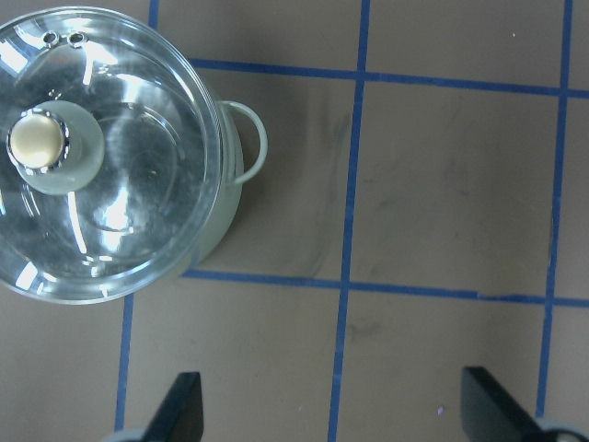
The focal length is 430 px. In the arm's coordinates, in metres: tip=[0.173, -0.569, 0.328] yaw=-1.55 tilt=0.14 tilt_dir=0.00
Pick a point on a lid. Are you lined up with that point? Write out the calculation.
Lid: pixel (66, 202)
Spot straight below the gripper: (307, 284)
Error right in the picture ≈ -0.236 m
Error up in the picture ≈ 0.091 m
Picture right, in the arm's axes = (cos(yaw), sin(yaw)) = (cos(-1.55), sin(-1.55)) = (0.021, -1.000)
Picture up, in the arm's axes = (-sin(yaw), cos(yaw)) = (1.000, 0.021)
Move = error right * picture right + error up * picture up = -0.236 * (0.021, -1.000) + 0.091 * (1.000, 0.021) = (0.086, 0.238) m
Target = tip + move = (0.173, -0.569) + (0.086, 0.238) = (0.259, -0.331) m
Distance to move = sqrt(0.086^2 + 0.238^2) = 0.253 m
Lined up (within 0.02 m)? 0.253 >= 0.02, so no
